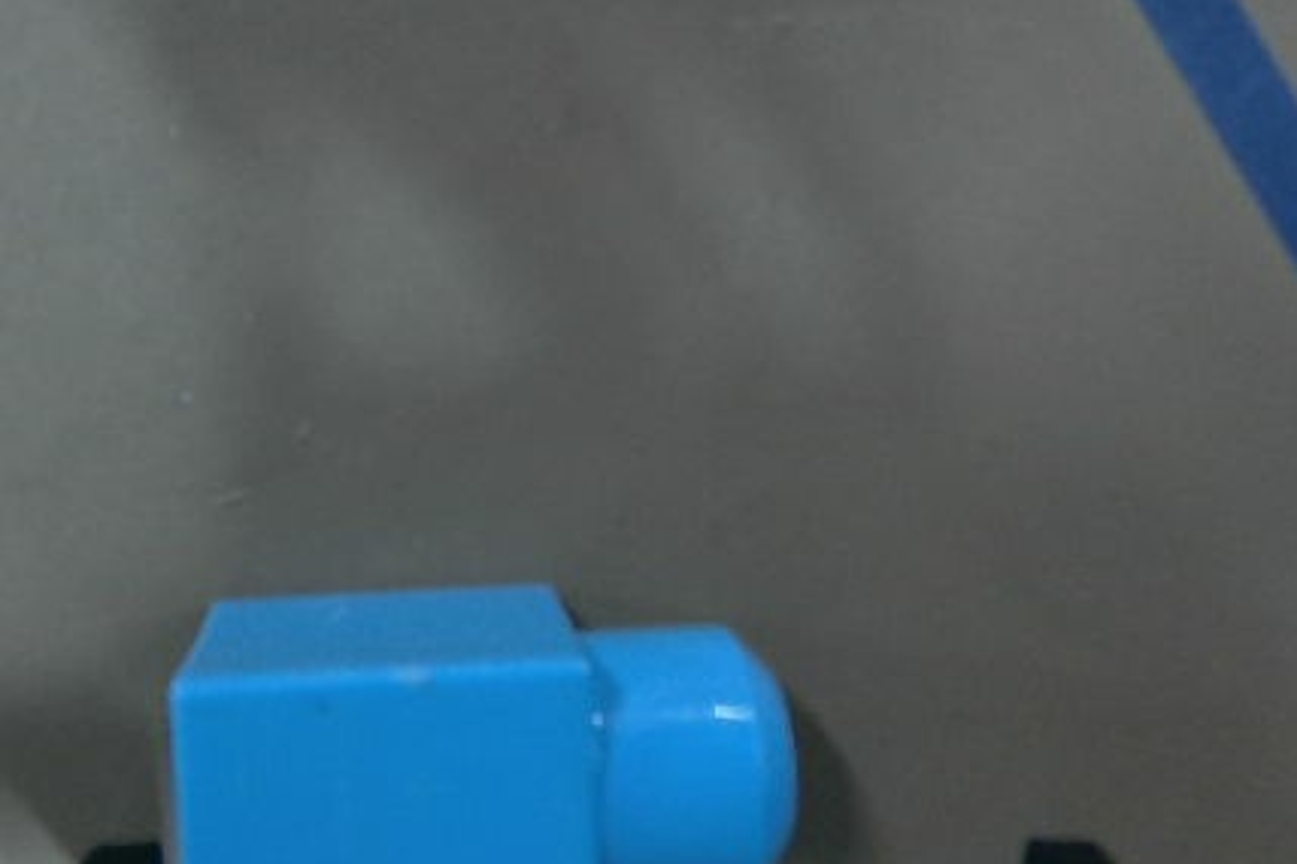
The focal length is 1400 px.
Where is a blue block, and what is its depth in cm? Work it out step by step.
Pixel: (428, 783)
Endpoints: (180, 838), (786, 838)
Apparent span = 786 - 180 = 606 px
Real span ≈ 5.6 cm
Distance from the camera = focal length · real span / apparent span = 1400 · 5.6 / 606 = 12.9 cm
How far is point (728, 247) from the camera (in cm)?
15.5
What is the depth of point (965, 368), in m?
0.16
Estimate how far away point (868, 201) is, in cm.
15.6
